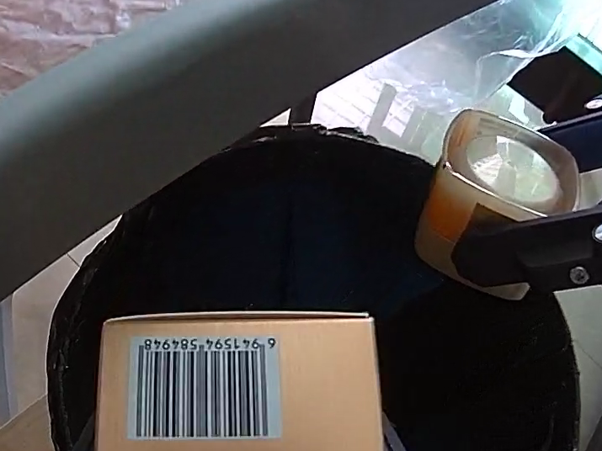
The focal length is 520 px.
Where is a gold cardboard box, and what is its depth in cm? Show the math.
Position in the image: (233, 424)
Endpoints: (97, 427), (381, 421)
Size in the image = √((381 - 97)² + (427 - 421)²) = 284 px
Physical size ≈ 5.4 cm
Depth = focal length × physical size / size in the image = 520 × 5.4 / 284 = 9.9 cm
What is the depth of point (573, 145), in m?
0.138
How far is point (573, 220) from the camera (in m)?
0.108
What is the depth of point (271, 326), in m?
0.103
